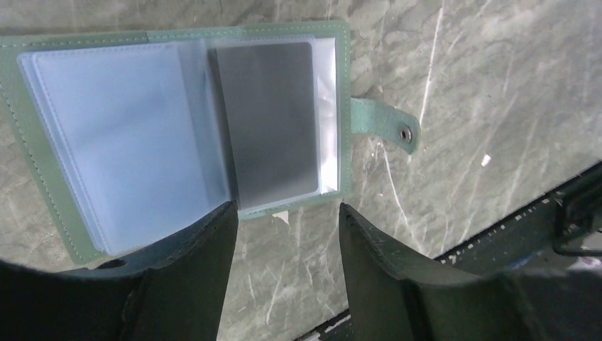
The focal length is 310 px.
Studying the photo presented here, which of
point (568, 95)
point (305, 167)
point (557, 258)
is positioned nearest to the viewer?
point (305, 167)

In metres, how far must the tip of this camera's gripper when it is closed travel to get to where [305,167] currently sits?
0.04

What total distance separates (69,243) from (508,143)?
31.4 cm

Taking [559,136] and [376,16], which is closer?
[376,16]

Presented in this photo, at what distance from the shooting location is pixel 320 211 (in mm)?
206

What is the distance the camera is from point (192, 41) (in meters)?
0.14

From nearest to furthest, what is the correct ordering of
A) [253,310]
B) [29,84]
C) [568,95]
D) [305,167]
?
[29,84]
[305,167]
[253,310]
[568,95]

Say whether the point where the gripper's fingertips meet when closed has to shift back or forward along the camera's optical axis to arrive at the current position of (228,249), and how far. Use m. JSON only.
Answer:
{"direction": "back", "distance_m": 0.019}

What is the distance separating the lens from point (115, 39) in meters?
0.13

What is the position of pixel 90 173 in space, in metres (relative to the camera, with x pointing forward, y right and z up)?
(0.141, -0.097, -0.001)

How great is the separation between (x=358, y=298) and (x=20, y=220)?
0.517ft

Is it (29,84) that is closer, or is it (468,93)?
(29,84)

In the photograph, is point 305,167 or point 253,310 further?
point 253,310

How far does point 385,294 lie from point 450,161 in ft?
0.64

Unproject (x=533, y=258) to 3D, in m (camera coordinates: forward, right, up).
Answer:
(0.328, 0.253, -0.094)

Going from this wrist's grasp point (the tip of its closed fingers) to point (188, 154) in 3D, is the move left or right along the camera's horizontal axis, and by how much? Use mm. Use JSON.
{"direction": "left", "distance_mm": 50}

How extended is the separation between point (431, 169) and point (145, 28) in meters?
0.20

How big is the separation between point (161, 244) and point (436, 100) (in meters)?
0.19

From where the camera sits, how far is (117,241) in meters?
0.16

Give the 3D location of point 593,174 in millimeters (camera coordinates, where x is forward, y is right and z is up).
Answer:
(317, 307, -2)

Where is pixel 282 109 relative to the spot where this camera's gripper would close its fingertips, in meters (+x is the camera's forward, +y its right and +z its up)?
(0.017, -0.004, 0.051)

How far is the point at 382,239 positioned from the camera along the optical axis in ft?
0.32

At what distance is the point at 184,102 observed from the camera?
0.480 feet

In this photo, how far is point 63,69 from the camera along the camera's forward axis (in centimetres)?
12.3

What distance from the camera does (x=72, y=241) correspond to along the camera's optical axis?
15.4 centimetres

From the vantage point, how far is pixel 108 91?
13.2 cm

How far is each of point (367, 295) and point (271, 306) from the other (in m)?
0.15
